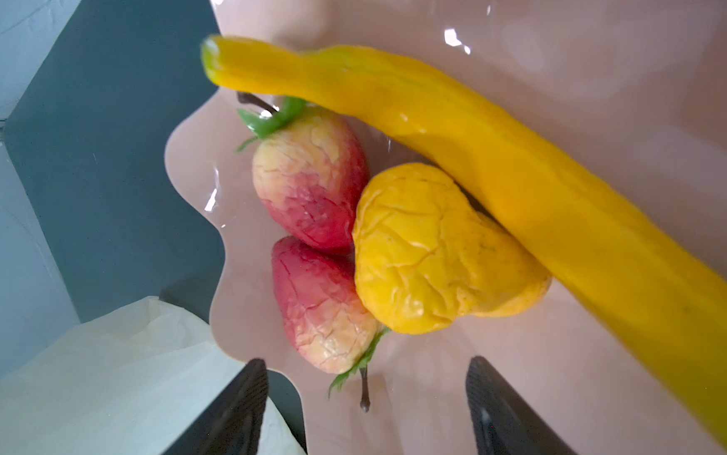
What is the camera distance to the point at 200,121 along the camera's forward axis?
13.8 cm

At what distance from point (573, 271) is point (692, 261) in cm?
2.8

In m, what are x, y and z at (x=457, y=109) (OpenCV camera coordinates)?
(0.032, -0.038, 0.094)

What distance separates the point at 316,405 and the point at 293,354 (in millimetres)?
29

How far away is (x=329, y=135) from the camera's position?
0.114m

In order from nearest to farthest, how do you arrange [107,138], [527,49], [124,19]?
[527,49], [124,19], [107,138]

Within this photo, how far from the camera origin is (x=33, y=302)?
0.536 meters

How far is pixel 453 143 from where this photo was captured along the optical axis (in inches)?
3.85

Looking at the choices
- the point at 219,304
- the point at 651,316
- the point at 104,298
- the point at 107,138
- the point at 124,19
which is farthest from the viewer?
the point at 104,298

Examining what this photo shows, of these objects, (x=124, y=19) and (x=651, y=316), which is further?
(x=124, y=19)

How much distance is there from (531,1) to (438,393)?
16.8 centimetres

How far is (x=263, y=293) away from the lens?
0.572 ft

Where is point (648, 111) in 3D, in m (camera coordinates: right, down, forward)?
(0.091, -0.035, 0.089)

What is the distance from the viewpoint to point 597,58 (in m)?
0.090

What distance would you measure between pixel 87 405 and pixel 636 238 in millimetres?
323

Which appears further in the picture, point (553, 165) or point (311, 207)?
point (311, 207)

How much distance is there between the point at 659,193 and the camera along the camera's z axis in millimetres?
94

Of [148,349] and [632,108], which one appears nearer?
[632,108]

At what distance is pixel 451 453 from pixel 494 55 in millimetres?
168

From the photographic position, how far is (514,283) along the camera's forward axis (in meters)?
0.100

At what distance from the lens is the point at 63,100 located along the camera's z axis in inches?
13.81

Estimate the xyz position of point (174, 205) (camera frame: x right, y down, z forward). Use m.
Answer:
(-0.194, -0.022, 0.286)

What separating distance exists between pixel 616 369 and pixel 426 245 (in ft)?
0.287
